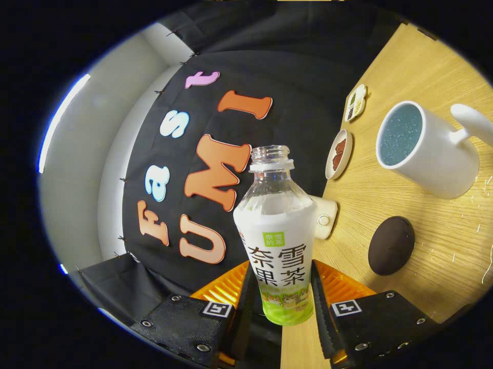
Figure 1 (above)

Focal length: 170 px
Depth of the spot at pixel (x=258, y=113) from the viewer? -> 78.3 centimeters.
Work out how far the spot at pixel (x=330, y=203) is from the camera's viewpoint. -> 41.8 centimeters.
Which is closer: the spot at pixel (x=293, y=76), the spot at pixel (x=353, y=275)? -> The spot at pixel (x=353, y=275).
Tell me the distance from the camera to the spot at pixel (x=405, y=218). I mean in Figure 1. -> 16.6 centimeters.
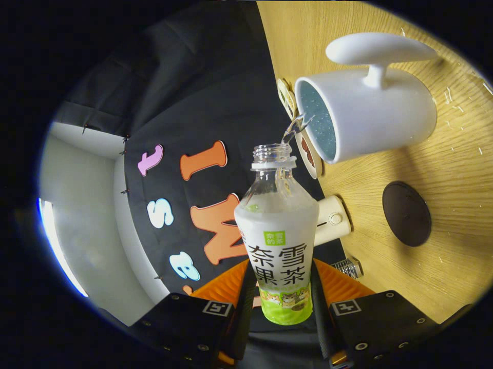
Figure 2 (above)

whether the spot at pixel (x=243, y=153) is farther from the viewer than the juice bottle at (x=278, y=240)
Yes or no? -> Yes.
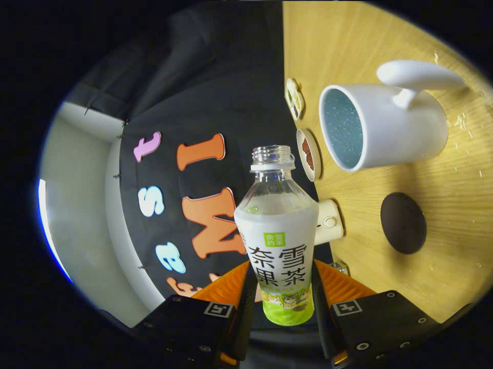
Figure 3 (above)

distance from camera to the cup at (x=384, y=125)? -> 6.9 centimeters.
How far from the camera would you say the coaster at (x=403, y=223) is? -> 16.0 centimeters.
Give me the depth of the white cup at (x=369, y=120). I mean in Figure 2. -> 7.7 centimeters.
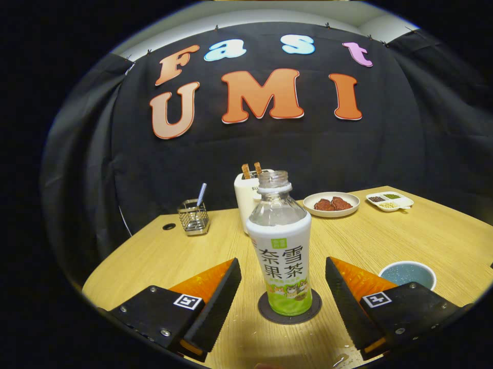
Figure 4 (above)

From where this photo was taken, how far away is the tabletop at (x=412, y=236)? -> 23.5 centimeters.
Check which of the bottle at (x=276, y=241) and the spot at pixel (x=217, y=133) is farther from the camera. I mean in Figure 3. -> The spot at pixel (x=217, y=133).
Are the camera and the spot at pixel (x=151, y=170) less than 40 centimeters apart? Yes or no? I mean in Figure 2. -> No.
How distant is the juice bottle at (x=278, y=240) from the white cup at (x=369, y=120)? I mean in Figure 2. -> 10.5 centimeters.
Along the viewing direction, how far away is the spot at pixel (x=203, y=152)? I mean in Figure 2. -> 88.5 centimeters.
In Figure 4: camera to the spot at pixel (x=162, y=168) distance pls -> 74.1 centimeters.
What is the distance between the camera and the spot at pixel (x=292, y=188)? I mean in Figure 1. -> 10.5 centimeters.
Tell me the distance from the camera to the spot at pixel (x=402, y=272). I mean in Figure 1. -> 12.4 centimeters.
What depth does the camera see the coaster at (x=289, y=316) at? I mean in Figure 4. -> 15.4 centimeters.
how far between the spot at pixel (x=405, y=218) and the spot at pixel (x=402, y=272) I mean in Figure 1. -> 10.0 centimeters.
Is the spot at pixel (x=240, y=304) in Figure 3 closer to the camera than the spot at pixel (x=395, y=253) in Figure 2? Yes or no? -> Yes.
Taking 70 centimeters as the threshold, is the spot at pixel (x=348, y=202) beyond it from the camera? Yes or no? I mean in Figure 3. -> No.
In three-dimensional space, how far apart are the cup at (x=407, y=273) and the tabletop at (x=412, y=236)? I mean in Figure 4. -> 26.4 centimeters.
